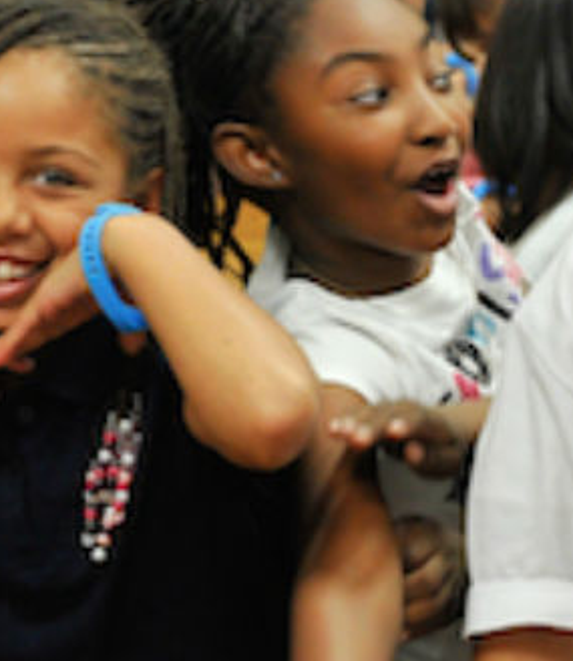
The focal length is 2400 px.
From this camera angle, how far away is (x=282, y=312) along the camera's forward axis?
1757 millimetres

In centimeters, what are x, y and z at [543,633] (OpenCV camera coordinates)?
(16, 19, 152)

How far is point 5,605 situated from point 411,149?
1.48ft

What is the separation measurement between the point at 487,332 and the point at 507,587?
363mm

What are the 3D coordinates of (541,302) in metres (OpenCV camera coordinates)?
(0.17, -0.02, 1.55)

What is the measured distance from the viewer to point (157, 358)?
1.55 meters

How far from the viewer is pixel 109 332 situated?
155 cm

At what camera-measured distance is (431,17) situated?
453cm

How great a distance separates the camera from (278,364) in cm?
143

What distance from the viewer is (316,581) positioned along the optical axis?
60.1 inches

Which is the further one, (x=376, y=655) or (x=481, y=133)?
(x=481, y=133)

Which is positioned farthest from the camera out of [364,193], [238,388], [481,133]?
[481,133]

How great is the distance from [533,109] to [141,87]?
0.87 m

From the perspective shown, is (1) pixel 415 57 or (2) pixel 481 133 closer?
(1) pixel 415 57

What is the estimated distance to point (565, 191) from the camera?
7.76 feet

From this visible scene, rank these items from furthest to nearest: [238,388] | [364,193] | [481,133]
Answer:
[481,133], [364,193], [238,388]

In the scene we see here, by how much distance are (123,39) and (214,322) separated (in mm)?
270

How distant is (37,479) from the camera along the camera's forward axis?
154cm

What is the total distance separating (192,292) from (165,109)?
0.75ft

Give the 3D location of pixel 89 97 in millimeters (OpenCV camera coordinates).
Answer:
(-128, -151, 1552)

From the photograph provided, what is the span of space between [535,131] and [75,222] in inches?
36.9

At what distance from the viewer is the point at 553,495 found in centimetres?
152
